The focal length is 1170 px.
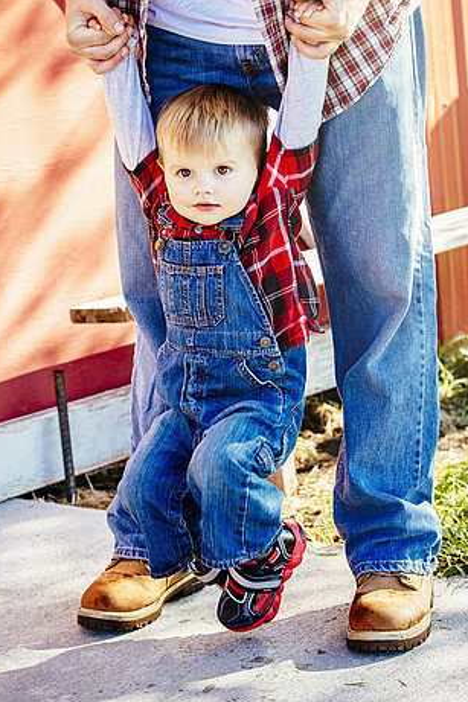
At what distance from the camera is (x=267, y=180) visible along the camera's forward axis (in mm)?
2210

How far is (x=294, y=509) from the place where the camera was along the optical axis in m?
3.46

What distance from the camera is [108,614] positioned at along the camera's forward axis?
249 cm

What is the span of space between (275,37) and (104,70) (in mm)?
361

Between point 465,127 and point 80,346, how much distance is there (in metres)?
2.34

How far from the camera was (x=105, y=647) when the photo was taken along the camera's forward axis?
95.8 inches

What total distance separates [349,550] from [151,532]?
0.45 meters

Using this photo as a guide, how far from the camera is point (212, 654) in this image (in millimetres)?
2355

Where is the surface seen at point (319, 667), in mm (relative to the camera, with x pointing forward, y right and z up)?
(2254, 162, -602)

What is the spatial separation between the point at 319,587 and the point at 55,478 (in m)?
1.28

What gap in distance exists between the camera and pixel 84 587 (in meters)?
2.79

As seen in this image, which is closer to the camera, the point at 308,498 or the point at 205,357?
the point at 205,357

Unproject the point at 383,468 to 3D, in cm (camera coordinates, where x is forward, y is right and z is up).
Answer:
(239, 30, -24)

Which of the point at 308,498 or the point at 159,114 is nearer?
the point at 159,114

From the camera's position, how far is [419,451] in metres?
2.42

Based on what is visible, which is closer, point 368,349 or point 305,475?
point 368,349

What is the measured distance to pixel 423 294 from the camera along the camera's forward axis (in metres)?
2.43

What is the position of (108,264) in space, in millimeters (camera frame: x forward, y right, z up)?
(3875, -414, 288)

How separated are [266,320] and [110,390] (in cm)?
177

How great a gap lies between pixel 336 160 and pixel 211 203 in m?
0.30

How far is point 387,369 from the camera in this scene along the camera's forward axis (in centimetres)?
237
